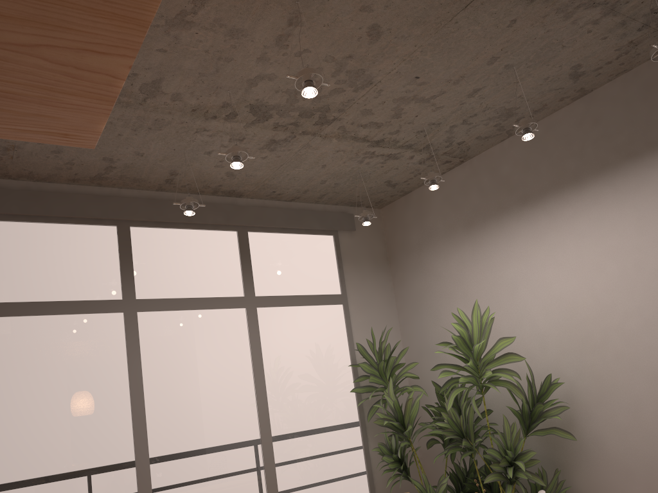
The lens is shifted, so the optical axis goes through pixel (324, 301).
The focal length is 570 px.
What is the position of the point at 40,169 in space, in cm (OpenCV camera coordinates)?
(-200, -93, 399)

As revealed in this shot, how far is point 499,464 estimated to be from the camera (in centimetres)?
378

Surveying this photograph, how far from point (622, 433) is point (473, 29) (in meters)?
2.77

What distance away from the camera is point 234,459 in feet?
14.9

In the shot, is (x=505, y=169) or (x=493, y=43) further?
(x=505, y=169)

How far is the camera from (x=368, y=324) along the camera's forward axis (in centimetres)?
555

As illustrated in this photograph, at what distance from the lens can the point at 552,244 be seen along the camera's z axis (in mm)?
4251

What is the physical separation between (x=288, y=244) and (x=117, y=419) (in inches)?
83.9

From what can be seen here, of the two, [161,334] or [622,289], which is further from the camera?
[161,334]

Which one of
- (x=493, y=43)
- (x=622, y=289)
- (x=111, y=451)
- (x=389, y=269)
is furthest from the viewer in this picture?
(x=389, y=269)

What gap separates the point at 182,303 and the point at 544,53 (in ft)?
10.2

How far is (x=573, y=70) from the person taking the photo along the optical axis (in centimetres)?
363

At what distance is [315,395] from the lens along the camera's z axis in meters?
5.07

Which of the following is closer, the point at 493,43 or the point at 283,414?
the point at 493,43

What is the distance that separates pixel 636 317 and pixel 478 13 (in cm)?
219

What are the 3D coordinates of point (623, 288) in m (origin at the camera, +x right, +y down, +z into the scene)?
(2.01, -0.09, 3.81)

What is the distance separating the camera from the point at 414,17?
2879 mm

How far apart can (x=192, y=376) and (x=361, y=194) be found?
7.64ft

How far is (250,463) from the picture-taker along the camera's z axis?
4.61m

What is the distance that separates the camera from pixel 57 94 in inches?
69.9

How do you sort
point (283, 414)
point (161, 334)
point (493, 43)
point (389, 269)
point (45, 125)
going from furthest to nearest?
1. point (389, 269)
2. point (283, 414)
3. point (161, 334)
4. point (493, 43)
5. point (45, 125)

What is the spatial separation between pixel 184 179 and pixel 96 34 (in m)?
3.03

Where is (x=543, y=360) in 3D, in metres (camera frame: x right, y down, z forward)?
(1.67, 0.45, 4.35)
